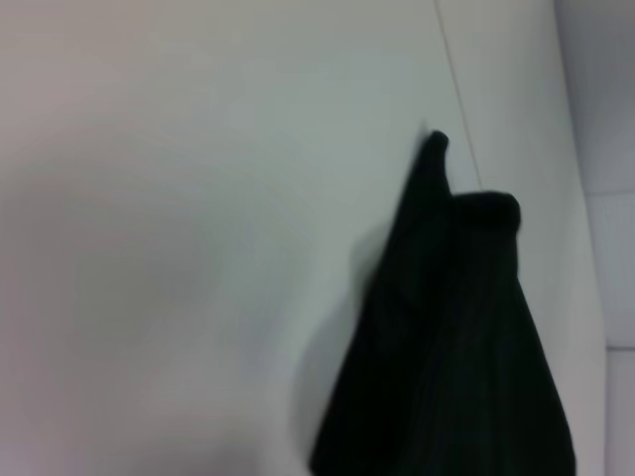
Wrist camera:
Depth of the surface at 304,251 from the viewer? about 216 millimetres
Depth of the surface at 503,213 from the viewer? about 333 millimetres
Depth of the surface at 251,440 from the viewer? about 181 millimetres
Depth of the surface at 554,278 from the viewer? about 708 millimetres
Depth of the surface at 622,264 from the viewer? about 1087 millimetres
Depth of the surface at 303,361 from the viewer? about 210 millimetres
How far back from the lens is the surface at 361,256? about 259 millimetres
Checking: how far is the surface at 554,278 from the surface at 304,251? about 570 millimetres
